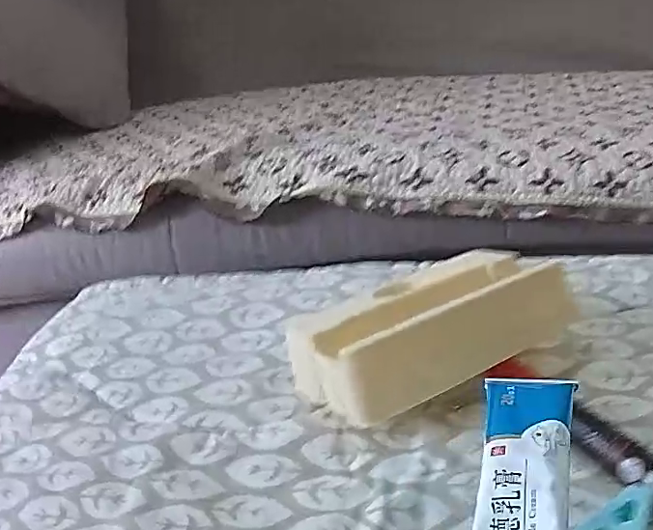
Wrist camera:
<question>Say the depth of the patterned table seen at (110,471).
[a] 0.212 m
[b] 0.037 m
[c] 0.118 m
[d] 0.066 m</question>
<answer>a</answer>
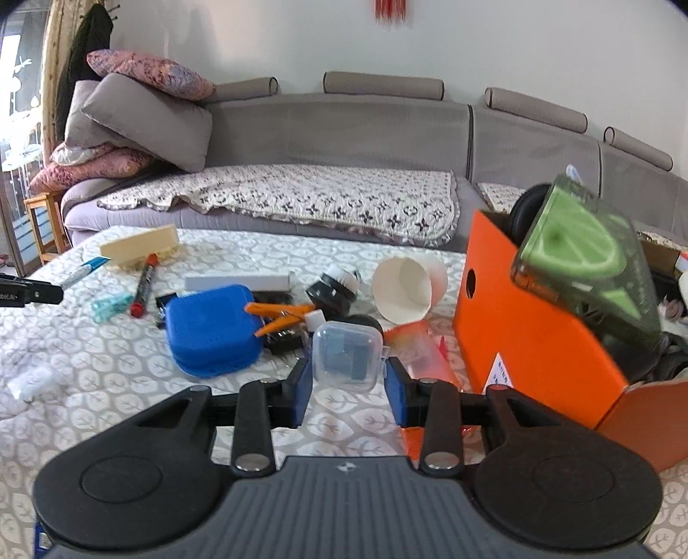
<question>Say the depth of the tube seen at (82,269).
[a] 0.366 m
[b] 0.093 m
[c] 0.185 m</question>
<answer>c</answer>
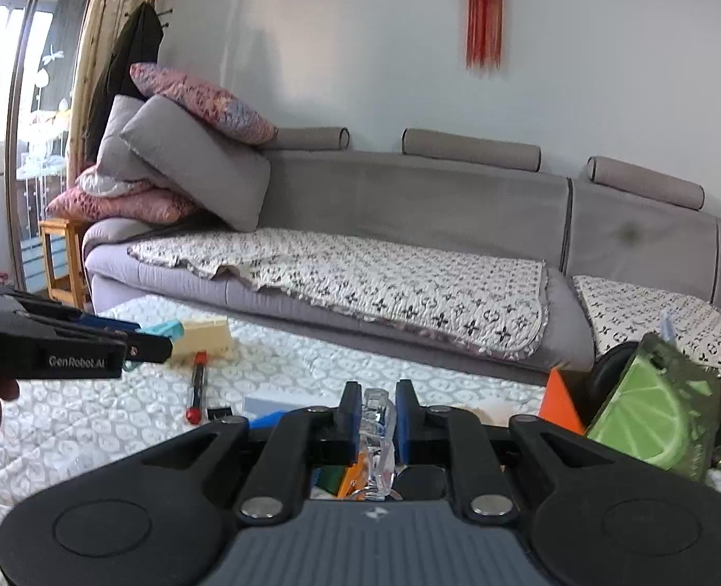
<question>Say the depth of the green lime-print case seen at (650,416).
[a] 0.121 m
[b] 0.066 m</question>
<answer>a</answer>
